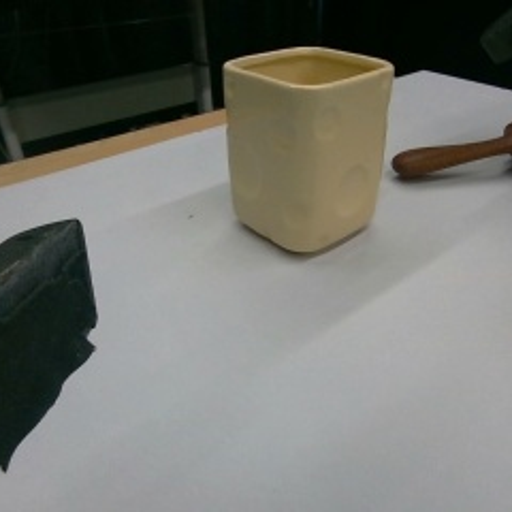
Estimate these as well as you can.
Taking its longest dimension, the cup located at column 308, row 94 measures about 137 millimetres.
